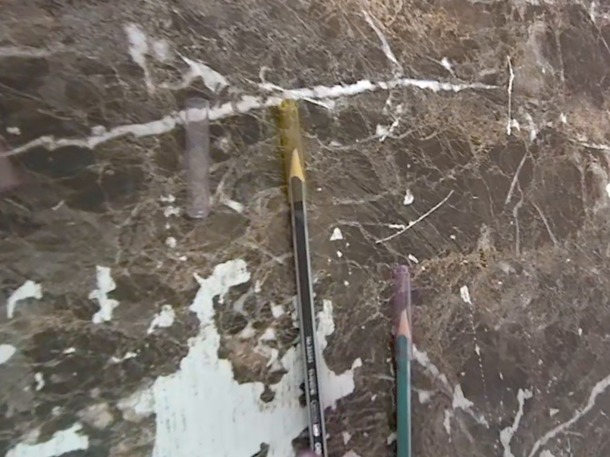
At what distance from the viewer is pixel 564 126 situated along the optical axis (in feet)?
1.195

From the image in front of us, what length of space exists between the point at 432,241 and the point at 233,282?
119 mm

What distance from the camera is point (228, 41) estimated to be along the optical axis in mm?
249

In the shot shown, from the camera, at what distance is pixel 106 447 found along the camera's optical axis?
21.5cm

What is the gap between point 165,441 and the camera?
224 mm

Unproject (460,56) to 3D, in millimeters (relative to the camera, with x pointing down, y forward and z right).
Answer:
(-107, 318, 103)

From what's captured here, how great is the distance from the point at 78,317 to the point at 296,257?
8.8 cm

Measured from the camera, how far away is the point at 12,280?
0.680 ft

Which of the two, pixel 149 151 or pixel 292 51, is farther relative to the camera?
pixel 292 51

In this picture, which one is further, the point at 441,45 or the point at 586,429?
the point at 586,429

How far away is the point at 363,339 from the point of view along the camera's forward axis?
0.879ft

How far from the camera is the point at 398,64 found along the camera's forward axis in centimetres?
29.3

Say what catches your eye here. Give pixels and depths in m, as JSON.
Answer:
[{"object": "green pencil", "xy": [401, 437], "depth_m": 0.267}]

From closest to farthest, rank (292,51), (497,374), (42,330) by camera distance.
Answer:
(42,330), (292,51), (497,374)

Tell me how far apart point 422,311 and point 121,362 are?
0.493ft

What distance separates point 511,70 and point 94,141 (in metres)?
0.267

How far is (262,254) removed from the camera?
24.8cm

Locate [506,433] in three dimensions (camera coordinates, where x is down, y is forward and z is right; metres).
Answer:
(0.121, 0.308, 0.127)
